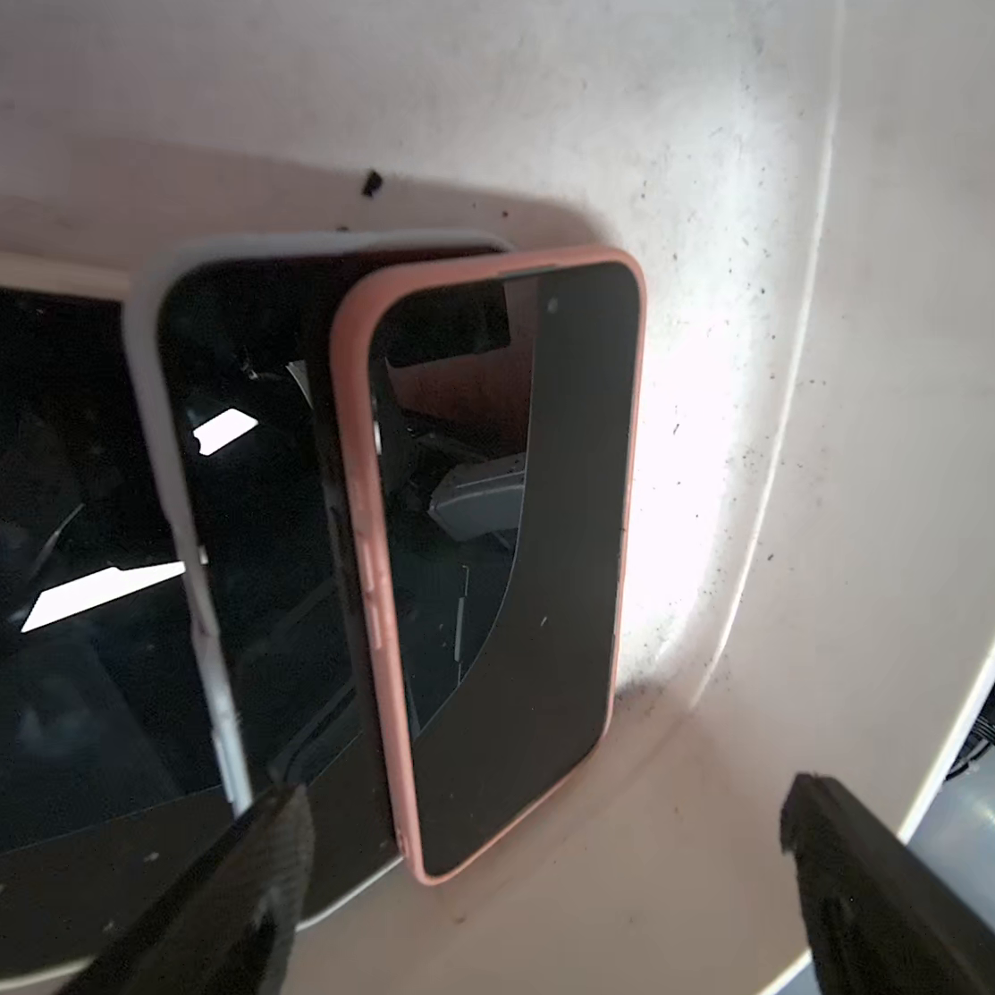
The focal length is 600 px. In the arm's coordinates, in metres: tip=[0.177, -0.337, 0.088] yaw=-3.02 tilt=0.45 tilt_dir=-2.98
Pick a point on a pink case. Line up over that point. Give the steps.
Pink case: pixel (509, 543)
Where the gripper would land: (461, 624)
Error right in the picture ~ 0.014 m
Error up in the picture ~ 0.013 m
Picture right, in the arm's axes = (cos(yaw), sin(yaw)) = (cos(-3.02), sin(-3.02)) = (-0.993, -0.121)
Picture up, in the arm's axes = (-sin(yaw), cos(yaw)) = (0.121, -0.993)
Move = error right * picture right + error up * picture up = 0.014 * (-0.993, -0.121) + 0.013 * (0.121, -0.993) = (-0.012, -0.015) m
Goal = tip + move = (0.177, -0.337) + (-0.012, -0.015) = (0.165, -0.352) m
Length of the move = sqrt((-0.012)**2 + (-0.015)**2) = 0.019 m
Lined up already (within 0.02 m)? 0.019 < 0.02, so yes
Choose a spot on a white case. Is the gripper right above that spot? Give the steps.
White case: pixel (6, 586)
Where the gripper would land: (461, 624)
Error right in the picture ~ -0.076 m
Error up in the picture ~ 0.024 m
Picture right, in the arm's axes = (cos(yaw), sin(yaw)) = (cos(-3.02), sin(-3.02)) = (-0.993, -0.121)
Picture up, in the arm's axes = (-sin(yaw), cos(yaw)) = (0.121, -0.993)
Move = error right * picture right + error up * picture up = -0.076 * (-0.993, -0.121) + 0.024 * (0.121, -0.993) = (0.078, -0.015) m
Goal = tip + move = (0.177, -0.337) + (0.078, -0.015) = (0.255, -0.352) m
Length of the move = sqrt(0.078**2 + (-0.015)**2) = 0.079 m
Lined up (within 0.02 m)? 0.079 >= 0.02, so no
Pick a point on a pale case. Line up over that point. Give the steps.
Pale case: pixel (257, 512)
Where the gripper would land: (461, 624)
Error right in the picture ~ -0.034 m
Error up in the picture ~ 0.036 m
Picture right, in the arm's axes = (cos(yaw), sin(yaw)) = (cos(-3.02), sin(-3.02)) = (-0.993, -0.121)
Picture up, in the arm's axes = (-sin(yaw), cos(yaw)) = (0.121, -0.993)
Move = error right * picture right + error up * picture up = -0.034 * (-0.993, -0.121) + 0.036 * (0.121, -0.993) = (0.038, -0.032) m
Goal = tip + move = (0.177, -0.337) + (0.038, -0.032) = (0.215, -0.369) m
Length of the move = sqrt(0.038**2 + (-0.032)**2) = 0.050 m
Lined up already (within 0.02 m)? 0.050 >= 0.02, so no
